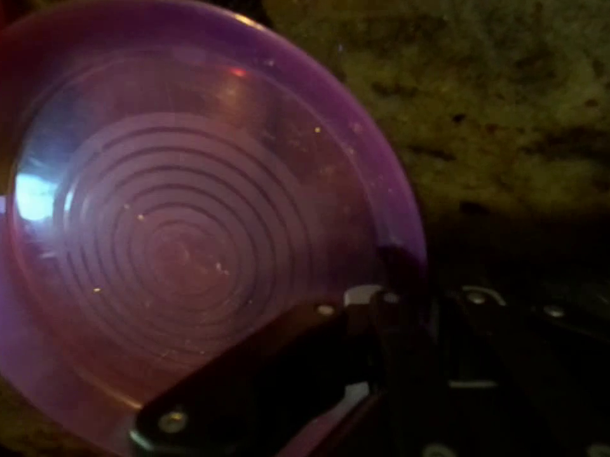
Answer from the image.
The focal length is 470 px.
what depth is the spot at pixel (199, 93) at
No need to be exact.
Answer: Around 16 centimeters
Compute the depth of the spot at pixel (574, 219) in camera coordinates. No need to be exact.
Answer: Around 17 centimeters
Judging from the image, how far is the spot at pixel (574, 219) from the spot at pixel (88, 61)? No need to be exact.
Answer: Around 18 centimeters
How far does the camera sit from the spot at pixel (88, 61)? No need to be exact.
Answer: Around 16 centimeters
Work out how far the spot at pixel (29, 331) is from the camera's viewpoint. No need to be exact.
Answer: Around 21 centimeters
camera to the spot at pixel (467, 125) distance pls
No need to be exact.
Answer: Around 16 centimeters
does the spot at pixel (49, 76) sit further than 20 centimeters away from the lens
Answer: No
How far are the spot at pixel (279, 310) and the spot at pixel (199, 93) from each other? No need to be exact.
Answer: Around 9 centimeters
